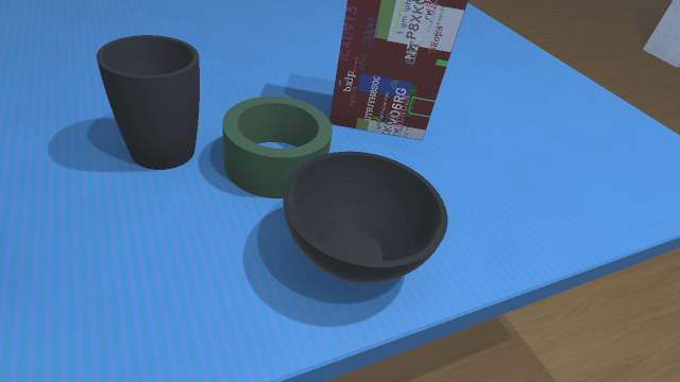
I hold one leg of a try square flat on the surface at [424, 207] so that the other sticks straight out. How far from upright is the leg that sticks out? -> ~72 degrees
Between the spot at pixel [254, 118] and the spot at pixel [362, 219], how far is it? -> ~6.0 inches
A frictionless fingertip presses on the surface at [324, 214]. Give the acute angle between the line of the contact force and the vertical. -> ~49 degrees
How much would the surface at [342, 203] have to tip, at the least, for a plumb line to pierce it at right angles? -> ~52 degrees
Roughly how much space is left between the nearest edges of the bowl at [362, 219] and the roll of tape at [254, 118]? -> ~0.8 inches
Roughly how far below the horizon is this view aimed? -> ~41 degrees
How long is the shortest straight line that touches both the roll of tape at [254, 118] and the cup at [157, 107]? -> ~0.9 inches
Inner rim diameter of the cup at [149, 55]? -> ~2.8 inches
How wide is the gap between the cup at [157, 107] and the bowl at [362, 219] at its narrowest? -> ~4.6 inches
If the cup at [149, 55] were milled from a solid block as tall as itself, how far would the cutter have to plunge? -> ~3.8 inches
